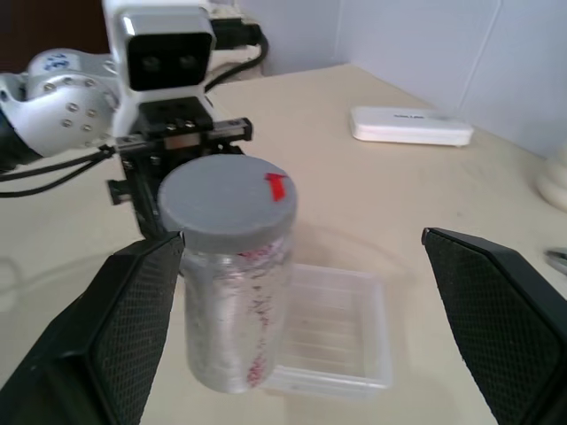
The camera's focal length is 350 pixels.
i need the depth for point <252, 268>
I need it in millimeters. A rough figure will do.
124 mm

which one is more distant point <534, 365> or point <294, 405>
point <294, 405>

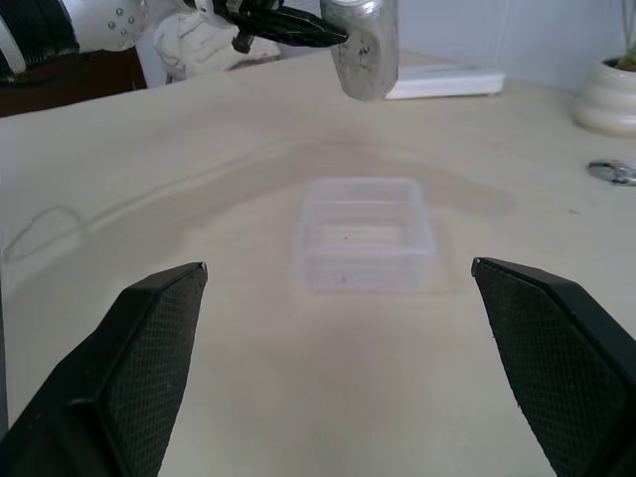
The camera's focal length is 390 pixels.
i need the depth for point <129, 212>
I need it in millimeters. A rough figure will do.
408 mm

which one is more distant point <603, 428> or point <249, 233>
point <249, 233>

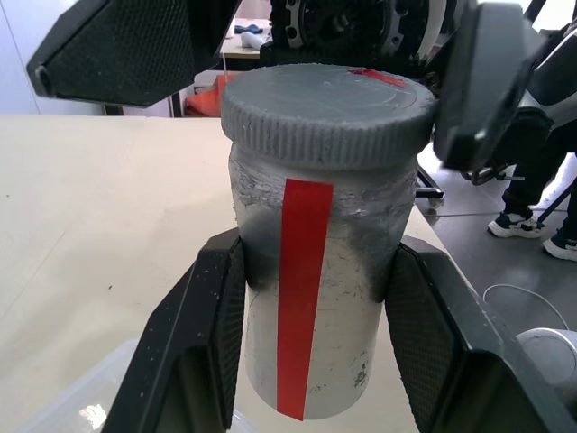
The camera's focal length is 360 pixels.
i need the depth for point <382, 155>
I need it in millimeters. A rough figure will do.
63 mm

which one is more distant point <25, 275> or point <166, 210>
point <166, 210>

